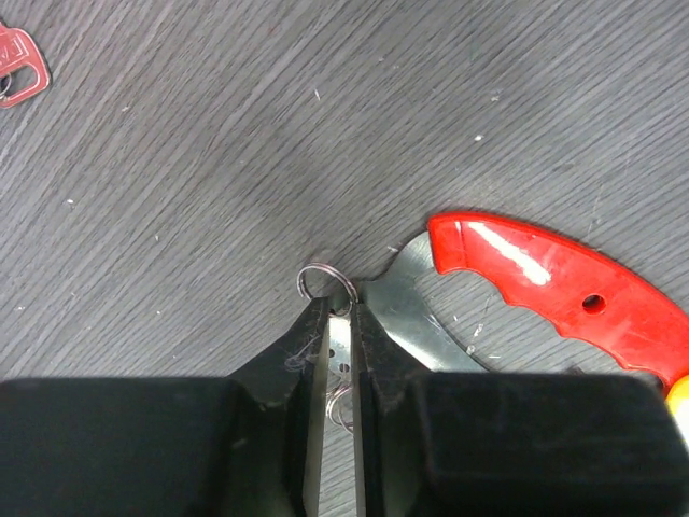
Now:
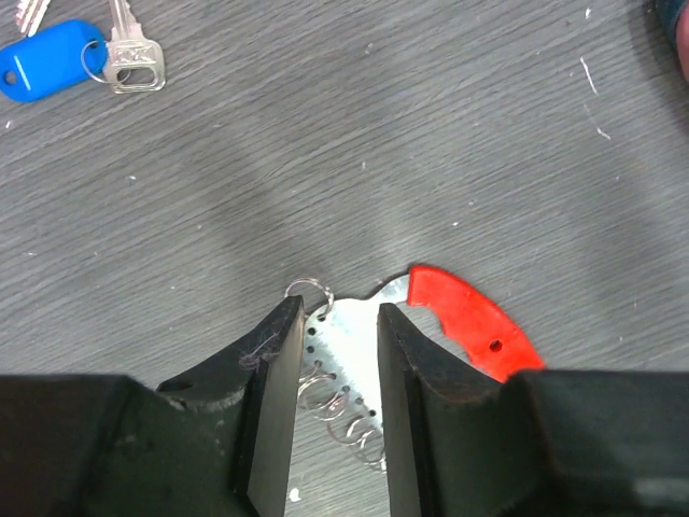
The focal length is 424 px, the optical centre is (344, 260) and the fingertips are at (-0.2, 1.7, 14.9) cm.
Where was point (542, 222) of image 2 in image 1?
[629, 91]
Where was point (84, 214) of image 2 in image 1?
[45, 256]
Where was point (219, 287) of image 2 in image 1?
[203, 301]
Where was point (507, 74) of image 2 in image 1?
out of view
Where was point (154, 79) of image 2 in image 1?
[37, 76]
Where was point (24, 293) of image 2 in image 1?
[32, 348]
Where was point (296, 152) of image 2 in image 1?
[226, 108]
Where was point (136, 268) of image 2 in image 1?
[115, 300]
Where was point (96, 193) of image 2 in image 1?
[45, 229]
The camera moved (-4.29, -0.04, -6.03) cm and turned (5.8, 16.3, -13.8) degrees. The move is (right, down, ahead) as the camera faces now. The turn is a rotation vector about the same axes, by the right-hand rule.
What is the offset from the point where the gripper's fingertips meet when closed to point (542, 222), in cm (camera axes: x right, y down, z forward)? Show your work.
In image 1: (629, 91)
Lens distortion: small
Corrected for the turn = (629, 91) rotated by (-5.8, -16.3, 13.8) degrees = (496, 205)
Parallax in x = 496 − 542 = -46 px
Pixels from centre = 496 − 344 = 152 px
Depth = (focal length × move right − pixels from centre × move ahead) ÷ parallax = (424 × (-4.29) − 152 × (-6.03)) ÷ (-46) = (-1818.96 − (-916.56)) ÷ (-46) = -902.4 ÷ (-46) = 19.6 cm
Right of the camera = (x − centre x) × depth ÷ focal length = (542 − 344) × 19.6 ÷ 424 = 9.2 cm
Down from the camera = (y − centre y) × depth ÷ focal length = (222 − 260) × 19.6 ÷ 424 = -1.8 cm
Offset = (right, down, depth) − fingertips = (9.2, -1.8, 19.6) − (-0.2, 1.7, 14.9) = (9.4, -3.5, 4.7) cm
Between the fingers? no
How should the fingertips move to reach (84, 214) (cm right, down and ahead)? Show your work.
In image 1: (45, 256)
Lens distortion: small
Corrected for the turn = (45, 256) rotated by (-5.8, -16.3, 13.8) degrees = (-177, 194)
Parallax in x = -177 − 84 = -261 px
Pixels from centre = -177 − 344 = -521 px
Depth = (focal length × move right − pixels from centre × move ahead) ÷ parallax = (424 × (-4.29) − (-521) × (-6.03)) ÷ (-261) = (-1818.96 − 3141.63) ÷ (-261) = -4960.59 ÷ (-261) = 19.0 cm
Right of the camera ≈ -11.8 cm
Down from the camera ≈ -2.1 cm
Offset = (right, down, depth) − fingertips = (-11.8, -2.1, 19.0) − (-0.2, 1.7, 14.9) = (-11.6, -3.8, 4.1) cm
Between the fingers? no
